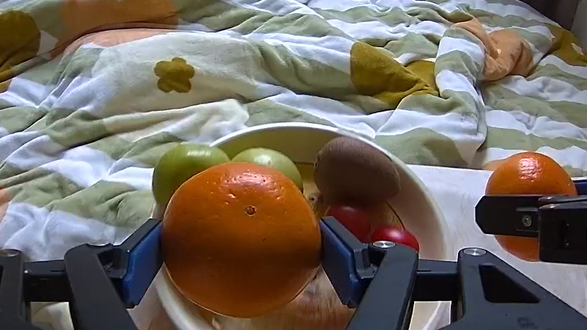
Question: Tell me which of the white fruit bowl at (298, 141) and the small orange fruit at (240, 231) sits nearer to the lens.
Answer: the small orange fruit

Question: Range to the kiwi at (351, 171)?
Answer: 26.7 cm

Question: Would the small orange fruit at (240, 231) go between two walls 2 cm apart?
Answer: nope

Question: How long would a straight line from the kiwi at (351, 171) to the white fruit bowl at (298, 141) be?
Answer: 5.8 cm

